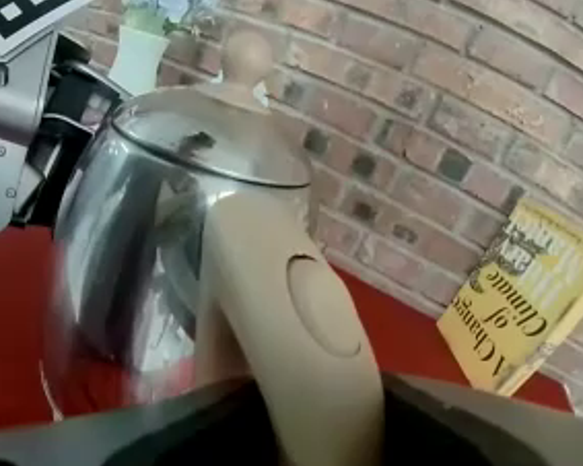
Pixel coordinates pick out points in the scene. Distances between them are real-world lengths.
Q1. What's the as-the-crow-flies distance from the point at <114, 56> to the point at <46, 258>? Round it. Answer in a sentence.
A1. The point at <114, 56> and the point at <46, 258> are 0.51 meters apart.

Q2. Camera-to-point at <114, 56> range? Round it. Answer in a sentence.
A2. The z-distance from the camera to the point at <114, 56> is 0.58 meters.

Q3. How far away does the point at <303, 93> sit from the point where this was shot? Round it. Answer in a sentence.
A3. The estimated depth of the point at <303, 93> from the camera is 0.45 meters.

